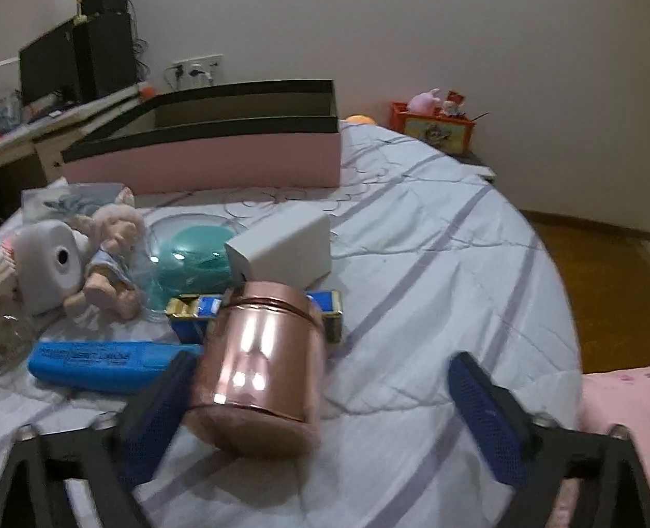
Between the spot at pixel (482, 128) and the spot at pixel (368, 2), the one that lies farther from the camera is the spot at pixel (482, 128).
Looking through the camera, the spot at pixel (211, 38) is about 1.065 m away.
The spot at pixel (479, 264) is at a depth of 0.180 m.
